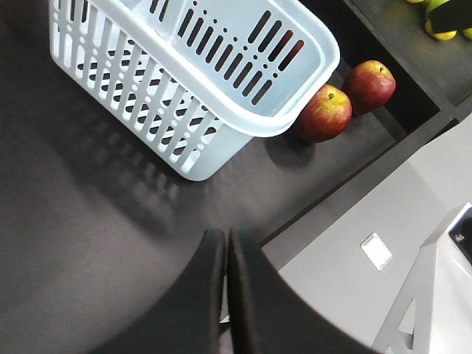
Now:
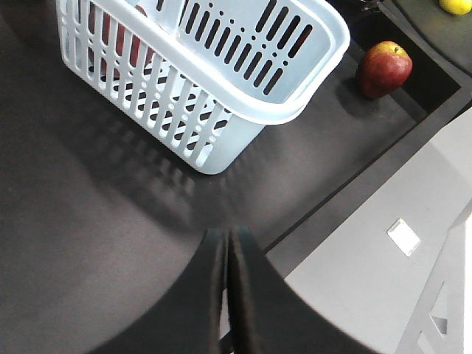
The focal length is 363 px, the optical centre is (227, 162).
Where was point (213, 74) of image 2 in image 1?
[204, 81]
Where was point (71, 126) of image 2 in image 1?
[56, 123]
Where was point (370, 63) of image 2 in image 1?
[356, 80]
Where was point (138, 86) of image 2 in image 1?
[128, 88]
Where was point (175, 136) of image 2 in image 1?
[163, 140]
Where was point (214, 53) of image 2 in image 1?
[205, 60]
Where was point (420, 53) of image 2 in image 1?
[404, 74]
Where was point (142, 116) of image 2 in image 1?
[130, 118]
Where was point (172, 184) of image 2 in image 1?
[156, 188]
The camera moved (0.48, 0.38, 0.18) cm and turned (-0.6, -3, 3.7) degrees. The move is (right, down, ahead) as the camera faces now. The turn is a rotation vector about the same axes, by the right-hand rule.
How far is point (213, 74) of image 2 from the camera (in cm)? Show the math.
In image 1: (204, 81)
Lens distortion: small
With the camera's turn undone = (204, 81) rotated by (0.6, 3, -3.7) degrees = (218, 78)
Parallax in x = 218 - 213 = 5 px, too small to triangulate
Depth by eye ≈ 26.5 cm
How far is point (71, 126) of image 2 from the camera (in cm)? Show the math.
In image 1: (56, 123)
Lens distortion: small
With the camera's turn undone = (56, 123) rotated by (0.6, 3, -3.7) degrees = (76, 130)
Parallax in x = 76 - 71 = 5 px, too small to triangulate
Depth by eye ≈ 37.0 cm
